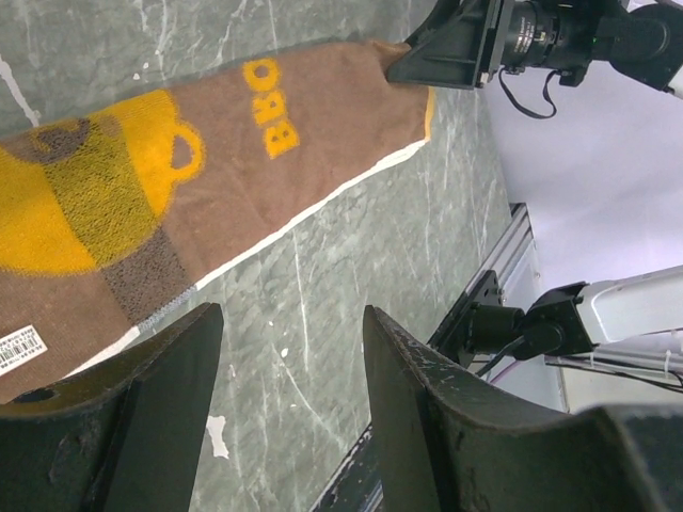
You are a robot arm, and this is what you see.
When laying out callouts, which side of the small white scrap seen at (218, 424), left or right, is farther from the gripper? Left.
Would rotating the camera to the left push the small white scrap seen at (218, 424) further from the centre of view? No.
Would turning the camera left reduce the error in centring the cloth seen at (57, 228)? Yes.
